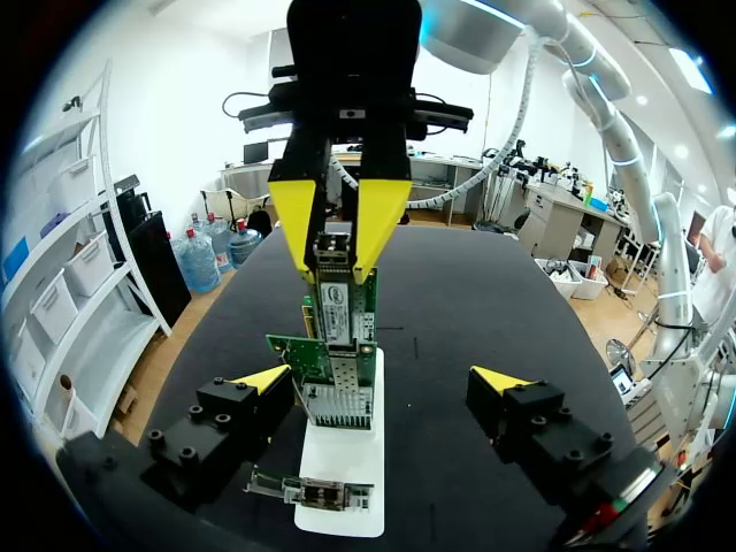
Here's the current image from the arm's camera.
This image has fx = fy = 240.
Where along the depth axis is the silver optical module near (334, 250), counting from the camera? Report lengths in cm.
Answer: ~10.4 cm
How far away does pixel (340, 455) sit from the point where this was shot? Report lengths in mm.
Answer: ~188 mm
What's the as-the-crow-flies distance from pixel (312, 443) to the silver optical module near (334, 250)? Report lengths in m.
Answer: ~0.203 m
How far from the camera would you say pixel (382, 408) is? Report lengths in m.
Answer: ~0.236 m
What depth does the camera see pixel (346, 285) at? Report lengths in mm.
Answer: ~112 mm
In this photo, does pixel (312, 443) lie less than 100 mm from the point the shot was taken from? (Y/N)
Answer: N
